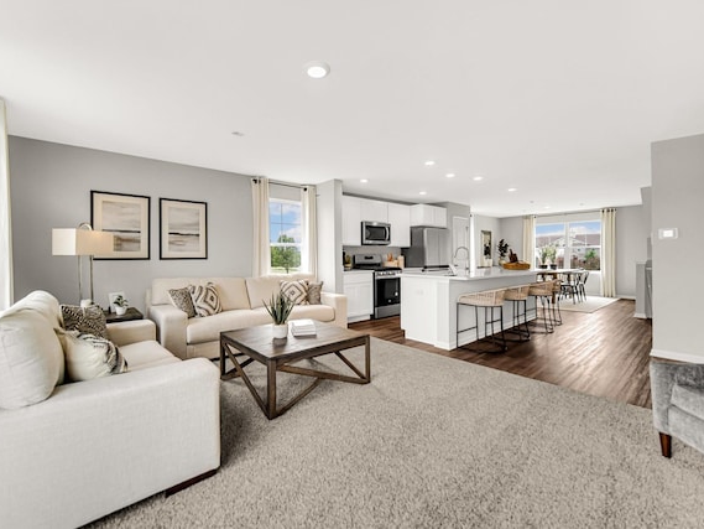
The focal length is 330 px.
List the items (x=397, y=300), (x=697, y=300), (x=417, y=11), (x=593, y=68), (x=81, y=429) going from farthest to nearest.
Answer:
(x=397, y=300) > (x=697, y=300) > (x=593, y=68) > (x=417, y=11) > (x=81, y=429)

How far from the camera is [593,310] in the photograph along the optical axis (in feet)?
23.2

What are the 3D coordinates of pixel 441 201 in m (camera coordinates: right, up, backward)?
(2.06, 1.47, -7.76)

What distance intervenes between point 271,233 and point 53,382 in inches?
162

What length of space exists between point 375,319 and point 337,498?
4.65 metres

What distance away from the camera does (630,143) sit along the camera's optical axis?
12.5ft

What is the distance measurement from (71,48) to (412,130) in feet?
8.88

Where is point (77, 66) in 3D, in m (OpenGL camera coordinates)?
(-1.83, 1.32, -2.12)

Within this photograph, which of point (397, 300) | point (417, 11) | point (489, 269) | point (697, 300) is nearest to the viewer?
point (417, 11)

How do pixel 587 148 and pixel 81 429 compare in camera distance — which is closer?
pixel 81 429

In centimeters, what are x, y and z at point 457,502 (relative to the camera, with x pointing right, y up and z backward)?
(49, -112, -157)

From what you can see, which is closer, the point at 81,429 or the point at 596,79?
the point at 81,429

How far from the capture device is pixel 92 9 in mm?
1638

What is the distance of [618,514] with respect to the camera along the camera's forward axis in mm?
1515

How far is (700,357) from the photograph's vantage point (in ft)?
11.7

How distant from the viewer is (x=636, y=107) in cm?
287

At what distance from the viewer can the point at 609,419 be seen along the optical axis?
7.73 ft

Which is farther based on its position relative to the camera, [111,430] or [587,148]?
[587,148]

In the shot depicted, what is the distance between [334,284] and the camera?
5.42m

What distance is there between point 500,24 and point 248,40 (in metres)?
1.42

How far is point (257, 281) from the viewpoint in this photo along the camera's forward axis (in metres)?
4.68

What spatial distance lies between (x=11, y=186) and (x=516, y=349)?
586 centimetres

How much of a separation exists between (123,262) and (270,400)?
2.91 metres
